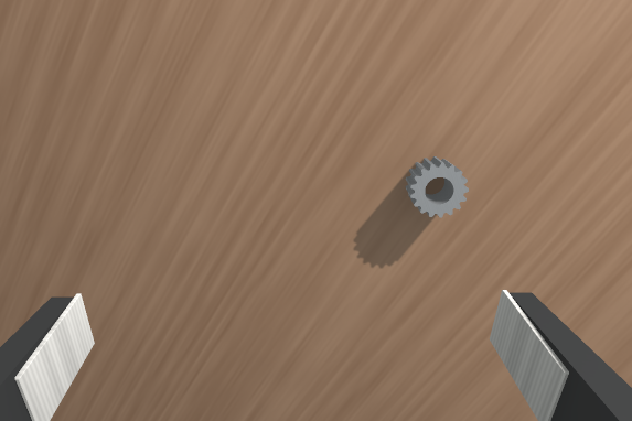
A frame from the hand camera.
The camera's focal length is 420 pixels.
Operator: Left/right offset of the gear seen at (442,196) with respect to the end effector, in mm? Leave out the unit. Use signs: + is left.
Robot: -75
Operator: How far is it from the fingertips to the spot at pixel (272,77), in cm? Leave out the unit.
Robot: 14.1
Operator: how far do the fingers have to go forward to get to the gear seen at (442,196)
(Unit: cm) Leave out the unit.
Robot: 10.3
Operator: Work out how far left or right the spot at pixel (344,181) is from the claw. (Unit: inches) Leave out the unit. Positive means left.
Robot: -1.1
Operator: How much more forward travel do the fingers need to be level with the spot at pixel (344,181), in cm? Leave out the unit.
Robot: 12.0
